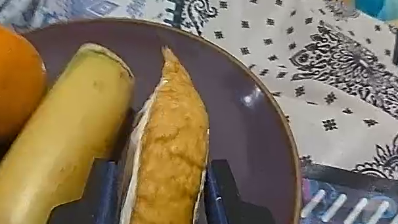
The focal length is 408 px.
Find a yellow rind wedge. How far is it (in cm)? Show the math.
Pixel: (168, 198)
Endpoints: (119, 205), (194, 220)
Apparent size = sqrt((194 - 119)^2 + (220 - 205)^2) = 76 px
True size: about 2.0 cm
Depth = focal length * true size / apparent size = 408 * 2.0 / 76 = 10.7 cm
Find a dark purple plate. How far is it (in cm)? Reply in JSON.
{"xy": [248, 113], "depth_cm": 17.5}
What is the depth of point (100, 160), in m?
0.116
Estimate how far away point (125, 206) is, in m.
0.104
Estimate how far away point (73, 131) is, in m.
0.151
